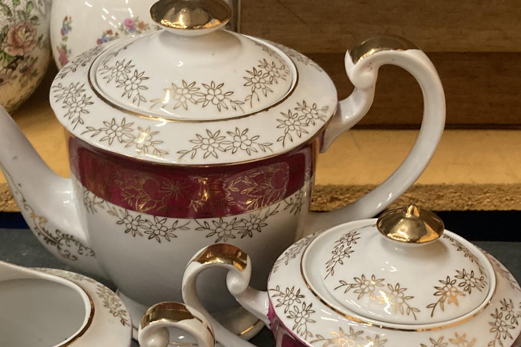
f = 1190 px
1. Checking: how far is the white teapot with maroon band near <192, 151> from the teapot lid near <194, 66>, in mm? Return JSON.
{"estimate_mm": 46}
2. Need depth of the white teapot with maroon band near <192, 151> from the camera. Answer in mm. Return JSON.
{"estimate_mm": 529}
